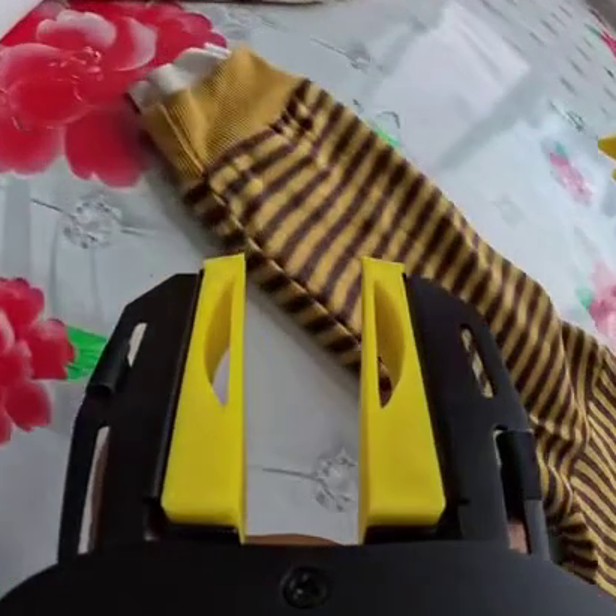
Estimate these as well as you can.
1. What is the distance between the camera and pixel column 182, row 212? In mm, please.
The camera is 222 millimetres from pixel column 182, row 212.
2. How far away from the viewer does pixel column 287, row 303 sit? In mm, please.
233 millimetres or so.
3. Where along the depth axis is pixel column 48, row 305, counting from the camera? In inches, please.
Somewhere near 7.1 inches.
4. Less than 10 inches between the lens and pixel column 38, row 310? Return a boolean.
True
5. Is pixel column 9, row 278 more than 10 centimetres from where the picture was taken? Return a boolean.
True
